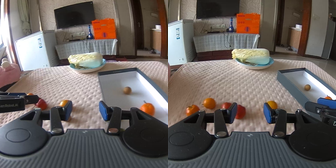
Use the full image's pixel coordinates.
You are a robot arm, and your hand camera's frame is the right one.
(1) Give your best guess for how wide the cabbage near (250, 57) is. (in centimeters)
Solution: About 7.3 cm, judging by the image.
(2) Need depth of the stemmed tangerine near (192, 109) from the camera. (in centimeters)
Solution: It's roughly 20.1 cm from the lens.
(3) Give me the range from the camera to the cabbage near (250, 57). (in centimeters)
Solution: Estimated at 46.8 cm.
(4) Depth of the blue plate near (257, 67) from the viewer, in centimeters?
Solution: I'd estimate 43.2 cm.
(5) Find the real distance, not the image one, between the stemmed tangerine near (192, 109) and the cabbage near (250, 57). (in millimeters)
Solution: Approximately 355 mm.
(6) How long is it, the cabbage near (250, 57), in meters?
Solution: close to 0.192 m
